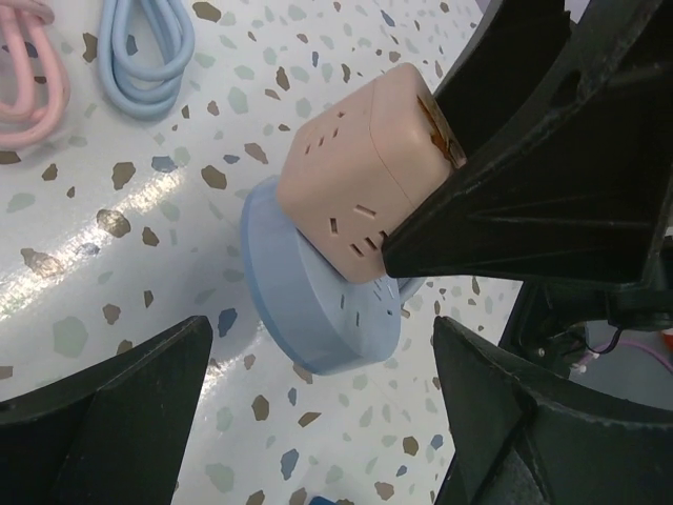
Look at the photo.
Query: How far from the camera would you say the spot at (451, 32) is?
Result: 510 millimeters
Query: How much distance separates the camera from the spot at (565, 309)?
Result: 472 millimeters
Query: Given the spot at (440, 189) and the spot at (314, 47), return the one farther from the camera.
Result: the spot at (314, 47)
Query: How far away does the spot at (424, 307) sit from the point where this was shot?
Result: 379 millimeters
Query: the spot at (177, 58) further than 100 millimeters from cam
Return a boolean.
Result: true
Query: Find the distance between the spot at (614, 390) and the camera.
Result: 561 millimeters
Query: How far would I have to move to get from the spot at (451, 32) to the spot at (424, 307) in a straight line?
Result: 359 millimeters
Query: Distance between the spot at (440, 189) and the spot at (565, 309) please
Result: 418 millimeters
